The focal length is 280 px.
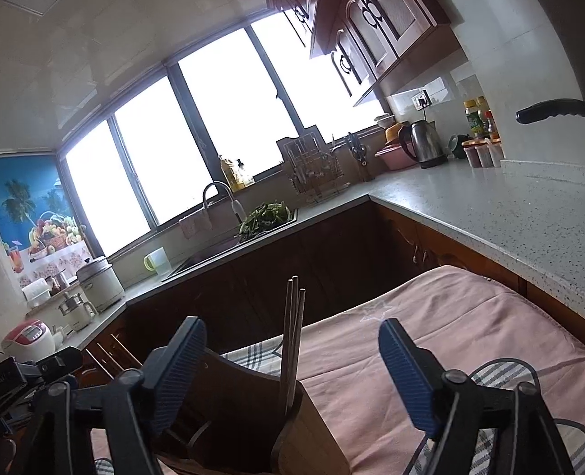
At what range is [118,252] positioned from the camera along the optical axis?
2069 millimetres

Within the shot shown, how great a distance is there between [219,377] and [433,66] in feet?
4.722

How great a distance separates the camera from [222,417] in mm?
180

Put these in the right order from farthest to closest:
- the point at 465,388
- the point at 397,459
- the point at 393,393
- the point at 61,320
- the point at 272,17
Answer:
the point at 272,17 > the point at 61,320 > the point at 393,393 > the point at 397,459 > the point at 465,388

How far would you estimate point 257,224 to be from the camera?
4.874 ft

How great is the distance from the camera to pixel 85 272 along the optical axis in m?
1.385

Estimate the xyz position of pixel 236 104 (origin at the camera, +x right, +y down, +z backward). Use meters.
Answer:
(-0.409, -0.978, -1.853)

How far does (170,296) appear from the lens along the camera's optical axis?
4.423 ft

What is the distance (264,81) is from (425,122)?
1233 mm

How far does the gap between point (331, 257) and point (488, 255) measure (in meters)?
0.908

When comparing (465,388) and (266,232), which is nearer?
(465,388)

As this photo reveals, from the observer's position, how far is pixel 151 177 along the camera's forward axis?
198.4 cm

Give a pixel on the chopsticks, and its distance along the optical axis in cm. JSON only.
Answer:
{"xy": [293, 343], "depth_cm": 15.8}

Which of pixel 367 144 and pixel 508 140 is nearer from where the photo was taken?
pixel 508 140

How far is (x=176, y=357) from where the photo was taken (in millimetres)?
80

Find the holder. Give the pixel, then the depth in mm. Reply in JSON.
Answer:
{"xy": [266, 442], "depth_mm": 171}

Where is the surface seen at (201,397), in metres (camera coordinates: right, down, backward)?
(-0.078, 0.137, -0.202)

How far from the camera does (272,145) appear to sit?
190.1 centimetres

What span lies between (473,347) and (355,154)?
4.633 feet
